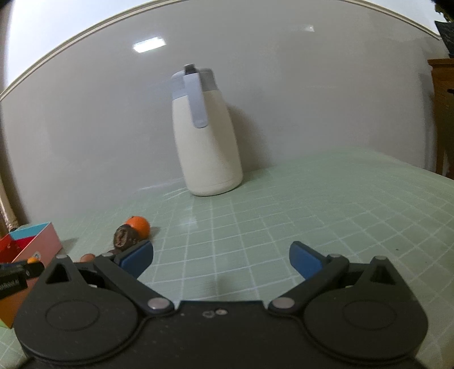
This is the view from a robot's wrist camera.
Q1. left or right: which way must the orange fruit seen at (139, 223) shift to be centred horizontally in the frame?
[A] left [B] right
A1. [B]

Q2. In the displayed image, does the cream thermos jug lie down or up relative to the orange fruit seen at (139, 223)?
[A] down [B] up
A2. [B]

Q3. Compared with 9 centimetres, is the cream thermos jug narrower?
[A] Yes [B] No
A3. [B]

